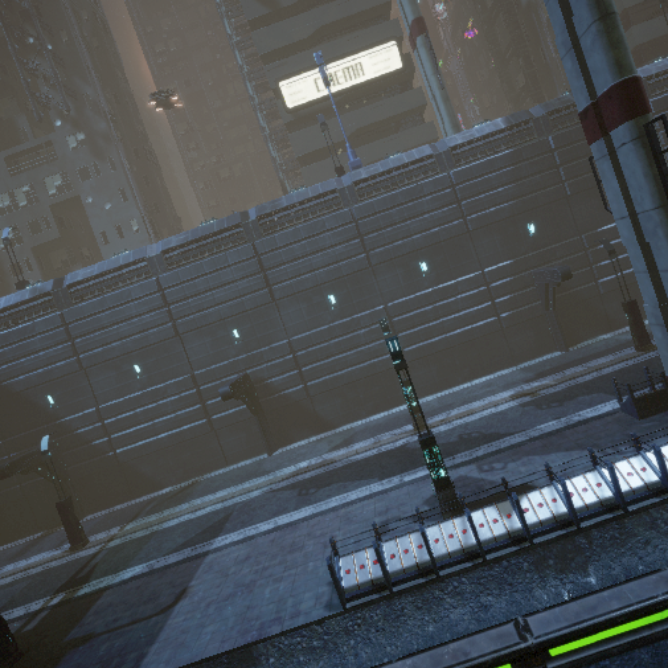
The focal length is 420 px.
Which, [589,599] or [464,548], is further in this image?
[464,548]

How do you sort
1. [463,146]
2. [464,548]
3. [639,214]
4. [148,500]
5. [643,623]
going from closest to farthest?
[643,623], [464,548], [639,214], [463,146], [148,500]

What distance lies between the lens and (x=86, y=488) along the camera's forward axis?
27307 millimetres

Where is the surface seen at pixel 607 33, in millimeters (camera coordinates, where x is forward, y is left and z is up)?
(10392, -7477, 8206)

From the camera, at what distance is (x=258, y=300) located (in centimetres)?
2498

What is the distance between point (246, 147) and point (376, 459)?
186 ft

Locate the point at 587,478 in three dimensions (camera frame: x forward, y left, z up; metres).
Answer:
(10.76, -6.60, -3.69)

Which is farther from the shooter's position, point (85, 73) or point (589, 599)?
point (85, 73)

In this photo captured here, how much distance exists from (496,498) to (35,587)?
770 inches

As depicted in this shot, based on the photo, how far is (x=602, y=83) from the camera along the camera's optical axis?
11.0 m

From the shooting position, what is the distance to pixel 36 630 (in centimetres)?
1609

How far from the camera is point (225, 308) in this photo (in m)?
25.2

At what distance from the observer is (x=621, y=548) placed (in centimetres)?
981

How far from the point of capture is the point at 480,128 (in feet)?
77.5

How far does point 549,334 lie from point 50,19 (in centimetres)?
4956

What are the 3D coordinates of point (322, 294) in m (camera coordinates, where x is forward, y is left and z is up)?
(24.84, 0.60, 2.44)

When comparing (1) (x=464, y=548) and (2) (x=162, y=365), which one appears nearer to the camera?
(1) (x=464, y=548)

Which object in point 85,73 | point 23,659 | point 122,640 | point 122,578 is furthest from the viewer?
point 85,73

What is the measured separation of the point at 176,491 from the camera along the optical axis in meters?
25.4

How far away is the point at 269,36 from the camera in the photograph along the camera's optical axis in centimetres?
3420

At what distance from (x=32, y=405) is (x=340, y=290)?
64.1 ft

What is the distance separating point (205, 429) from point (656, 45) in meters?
43.8

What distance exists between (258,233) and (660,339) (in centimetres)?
2015
